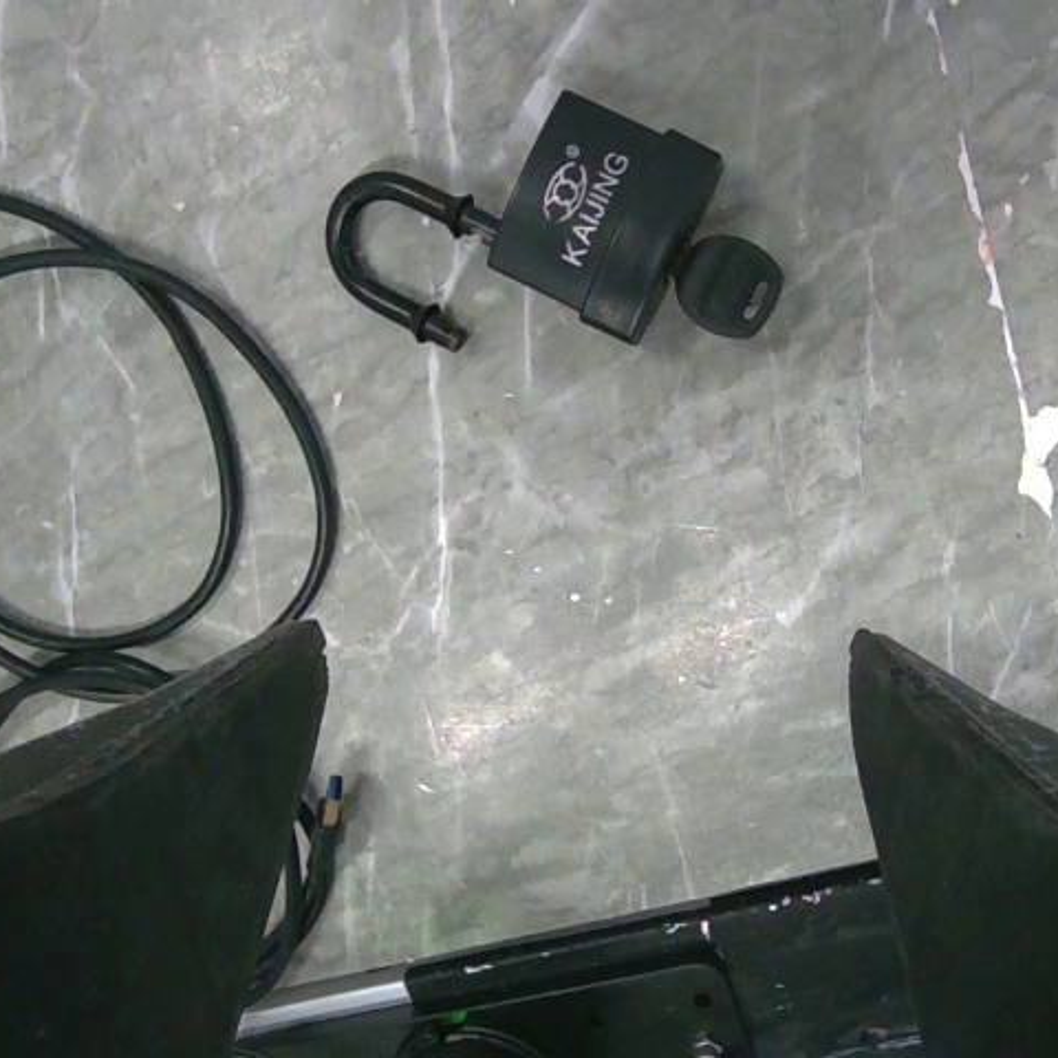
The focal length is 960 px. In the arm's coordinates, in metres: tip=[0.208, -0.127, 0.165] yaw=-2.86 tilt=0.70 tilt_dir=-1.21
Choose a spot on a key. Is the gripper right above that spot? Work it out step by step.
Key: pixel (724, 289)
Spot straight below the gripper: (639, 495)
Gap right in the image: about 0.024 m
Gap up in the image: about 0.062 m
Image right, in the arm's axes = (cos(yaw), sin(yaw)) = (cos(-2.86), sin(-2.86)) = (-0.961, -0.278)
Image up, in the arm's axes = (-sin(yaw), cos(yaw)) = (0.278, -0.961)
Move = gap right * image right + gap up * image up = 0.024 * (-0.961, -0.278) + 0.062 * (0.278, -0.961) = (-0.006, -0.066) m
Goal = tip + move = (0.208, -0.127) + (-0.006, -0.066) = (0.202, -0.193) m
Distance to move = sqrt((-0.006)^2 + (-0.066)^2) = 0.066 m
Lined up (within 0.02 m)? 0.066 >= 0.02, so no
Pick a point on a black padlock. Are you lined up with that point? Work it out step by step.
Black padlock: pixel (607, 214)
Spot straight below the gripper: (639, 495)
Gap right in the image: about -0.009 m
Gap up in the image: about 0.082 m
Image right, in the arm's axes = (cos(yaw), sin(yaw)) = (cos(-2.86), sin(-2.86)) = (-0.961, -0.278)
Image up, in the arm's axes = (-sin(yaw), cos(yaw)) = (0.278, -0.961)
Move = gap right * image right + gap up * image up = -0.009 * (-0.961, -0.278) + 0.082 * (0.278, -0.961) = (0.031, -0.076) m
Goal = tip + move = (0.208, -0.127) + (0.031, -0.076) = (0.239, -0.203) m
Distance to move = sqrt(0.031^2 + (-0.076)^2) = 0.082 m
Lined up (within 0.02 m)? 0.082 >= 0.02, so no
